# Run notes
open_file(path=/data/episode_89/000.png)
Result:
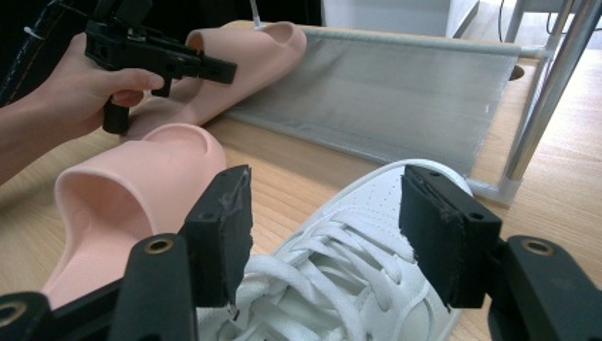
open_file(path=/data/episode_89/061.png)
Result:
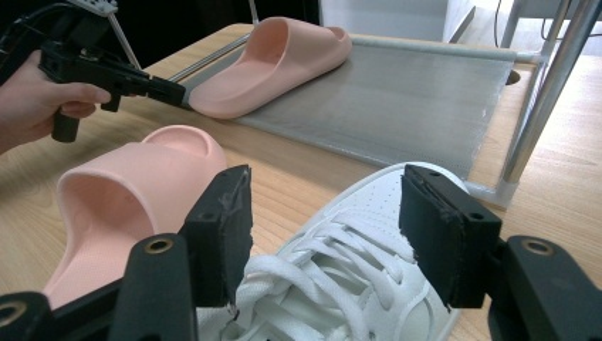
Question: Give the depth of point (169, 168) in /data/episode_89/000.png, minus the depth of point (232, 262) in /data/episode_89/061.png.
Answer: 0.164 meters

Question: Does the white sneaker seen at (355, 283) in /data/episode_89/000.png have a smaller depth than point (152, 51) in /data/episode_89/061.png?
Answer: yes

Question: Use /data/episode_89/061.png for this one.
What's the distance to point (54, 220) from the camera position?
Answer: about 0.304 meters

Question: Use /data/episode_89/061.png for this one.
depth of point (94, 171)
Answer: about 0.210 meters

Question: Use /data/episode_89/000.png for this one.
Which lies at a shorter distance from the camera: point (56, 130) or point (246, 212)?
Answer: point (246, 212)

